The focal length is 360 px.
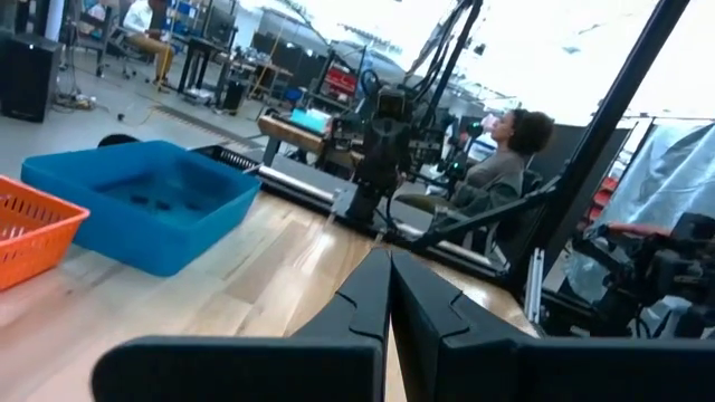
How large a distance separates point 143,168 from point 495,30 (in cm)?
452.3

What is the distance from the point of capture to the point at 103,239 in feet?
1.223

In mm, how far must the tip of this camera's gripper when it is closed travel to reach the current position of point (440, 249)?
709

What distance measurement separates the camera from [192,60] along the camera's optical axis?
16.003 ft

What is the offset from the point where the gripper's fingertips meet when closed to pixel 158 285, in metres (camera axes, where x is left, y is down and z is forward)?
(0.217, 0.065, 0.260)

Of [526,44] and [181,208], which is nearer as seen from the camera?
[181,208]

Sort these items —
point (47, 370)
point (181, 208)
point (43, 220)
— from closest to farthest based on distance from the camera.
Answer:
point (47, 370)
point (43, 220)
point (181, 208)

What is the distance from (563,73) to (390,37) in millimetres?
2097

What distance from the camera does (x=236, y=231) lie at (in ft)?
1.797

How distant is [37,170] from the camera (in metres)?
0.358

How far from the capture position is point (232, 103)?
4927mm

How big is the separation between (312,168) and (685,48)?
345.8cm

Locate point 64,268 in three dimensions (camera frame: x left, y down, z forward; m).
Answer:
(0.280, 0.061, 0.339)

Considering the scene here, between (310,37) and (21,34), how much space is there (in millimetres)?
2823

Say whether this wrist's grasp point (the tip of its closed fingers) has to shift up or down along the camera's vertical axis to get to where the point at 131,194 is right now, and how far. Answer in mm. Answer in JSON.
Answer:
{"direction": "up", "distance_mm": 32}

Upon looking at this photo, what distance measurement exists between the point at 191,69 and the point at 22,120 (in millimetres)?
2495

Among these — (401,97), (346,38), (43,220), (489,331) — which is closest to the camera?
(489,331)

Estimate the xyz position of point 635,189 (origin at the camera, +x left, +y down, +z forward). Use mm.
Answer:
(-1906, -101, 2477)

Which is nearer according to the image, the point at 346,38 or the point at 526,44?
the point at 526,44

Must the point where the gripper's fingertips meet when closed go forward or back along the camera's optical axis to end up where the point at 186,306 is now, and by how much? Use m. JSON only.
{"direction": "forward", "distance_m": 0.248}

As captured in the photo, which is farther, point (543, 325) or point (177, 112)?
point (177, 112)

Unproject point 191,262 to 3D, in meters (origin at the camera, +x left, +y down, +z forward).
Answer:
(0.200, 0.070, 0.429)

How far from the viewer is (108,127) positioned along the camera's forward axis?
3269 millimetres

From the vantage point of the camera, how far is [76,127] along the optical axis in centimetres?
299.3

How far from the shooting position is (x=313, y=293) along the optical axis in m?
0.474

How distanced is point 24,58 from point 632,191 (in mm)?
4493

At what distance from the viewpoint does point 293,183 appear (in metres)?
0.827
